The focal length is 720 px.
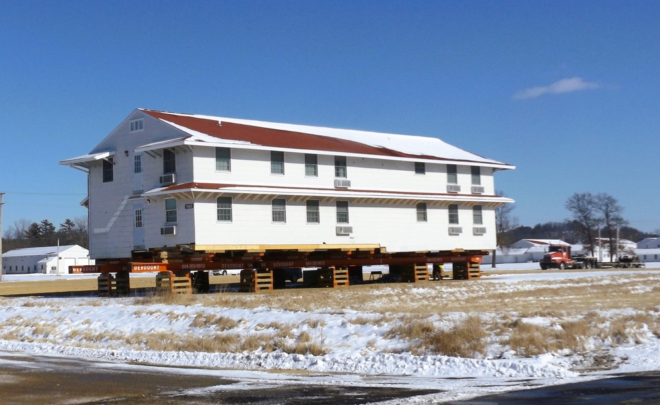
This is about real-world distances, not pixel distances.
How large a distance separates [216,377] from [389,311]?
10.4 m

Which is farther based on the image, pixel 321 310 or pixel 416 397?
pixel 321 310

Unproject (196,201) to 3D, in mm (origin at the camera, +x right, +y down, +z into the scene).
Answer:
(-6295, -47, 33844)

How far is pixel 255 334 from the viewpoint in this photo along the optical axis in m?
18.8

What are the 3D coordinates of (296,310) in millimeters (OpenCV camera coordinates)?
(-1008, 3201, 21312)

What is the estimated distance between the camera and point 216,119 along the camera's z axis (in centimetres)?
4128

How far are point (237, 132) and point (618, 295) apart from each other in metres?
20.5

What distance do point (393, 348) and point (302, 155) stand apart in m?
22.6

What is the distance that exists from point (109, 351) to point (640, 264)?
223 feet

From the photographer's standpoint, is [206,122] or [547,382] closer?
[547,382]

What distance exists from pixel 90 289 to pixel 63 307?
2499 centimetres

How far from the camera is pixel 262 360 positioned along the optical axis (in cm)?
1644

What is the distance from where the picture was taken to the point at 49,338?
869 inches

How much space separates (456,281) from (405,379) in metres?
30.5

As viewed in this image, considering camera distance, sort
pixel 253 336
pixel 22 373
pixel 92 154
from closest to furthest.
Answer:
pixel 22 373, pixel 253 336, pixel 92 154

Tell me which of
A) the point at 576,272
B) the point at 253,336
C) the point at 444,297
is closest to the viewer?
the point at 253,336

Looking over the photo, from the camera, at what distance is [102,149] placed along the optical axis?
39.2 meters

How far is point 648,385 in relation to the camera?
39.4ft

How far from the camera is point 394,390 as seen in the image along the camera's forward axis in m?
12.3

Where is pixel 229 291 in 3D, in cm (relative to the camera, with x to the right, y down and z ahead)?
(-529, 470, 3775)

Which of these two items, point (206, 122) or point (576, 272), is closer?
point (206, 122)

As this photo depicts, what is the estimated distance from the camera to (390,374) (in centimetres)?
1475

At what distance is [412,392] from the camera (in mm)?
12008
